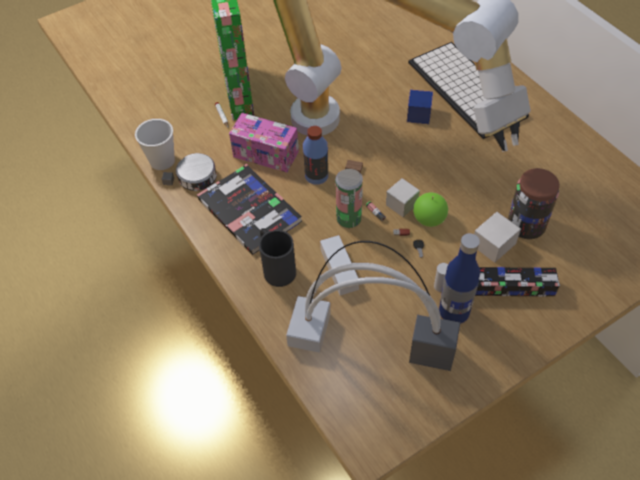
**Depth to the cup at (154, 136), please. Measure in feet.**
It's about 5.5 feet away.

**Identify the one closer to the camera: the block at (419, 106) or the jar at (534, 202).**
The jar.

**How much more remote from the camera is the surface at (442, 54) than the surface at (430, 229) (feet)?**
Close to 0.9 feet.

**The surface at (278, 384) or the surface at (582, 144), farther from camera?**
The surface at (278, 384) sits farther back.

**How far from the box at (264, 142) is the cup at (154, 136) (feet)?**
Looks like 0.8 feet.

